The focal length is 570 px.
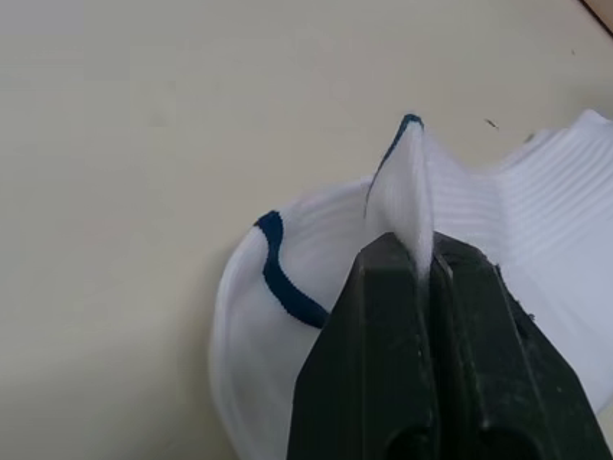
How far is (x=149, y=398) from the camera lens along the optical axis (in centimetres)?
12.6

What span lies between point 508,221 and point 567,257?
0.064 feet

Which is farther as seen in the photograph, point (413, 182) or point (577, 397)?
point (413, 182)

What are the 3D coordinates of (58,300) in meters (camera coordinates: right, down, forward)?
(-0.054, 0.015, 0.132)

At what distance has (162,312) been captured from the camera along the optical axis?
0.138 meters

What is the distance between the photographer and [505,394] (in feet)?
0.196

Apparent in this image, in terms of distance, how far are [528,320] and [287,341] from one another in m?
0.072

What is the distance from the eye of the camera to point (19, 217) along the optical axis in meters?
0.139

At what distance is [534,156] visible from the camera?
189 millimetres

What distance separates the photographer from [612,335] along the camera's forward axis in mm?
150

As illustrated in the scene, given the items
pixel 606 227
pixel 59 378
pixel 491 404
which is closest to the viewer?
pixel 491 404

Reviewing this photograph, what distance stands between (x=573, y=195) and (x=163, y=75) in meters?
0.137

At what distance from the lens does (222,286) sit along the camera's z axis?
0.134 metres

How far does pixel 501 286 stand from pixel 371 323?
0.73 inches

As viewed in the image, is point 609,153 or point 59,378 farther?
point 609,153

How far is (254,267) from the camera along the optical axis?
14.1 cm

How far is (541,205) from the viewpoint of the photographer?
17.0 cm

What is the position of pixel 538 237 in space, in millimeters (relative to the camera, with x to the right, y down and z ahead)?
(68, 2, 161)

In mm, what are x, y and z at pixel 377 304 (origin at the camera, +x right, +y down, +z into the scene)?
(9, 9, 69)

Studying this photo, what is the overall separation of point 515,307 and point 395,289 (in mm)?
15

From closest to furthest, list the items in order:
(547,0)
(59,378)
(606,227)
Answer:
(59,378), (606,227), (547,0)

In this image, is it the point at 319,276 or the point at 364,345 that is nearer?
the point at 364,345
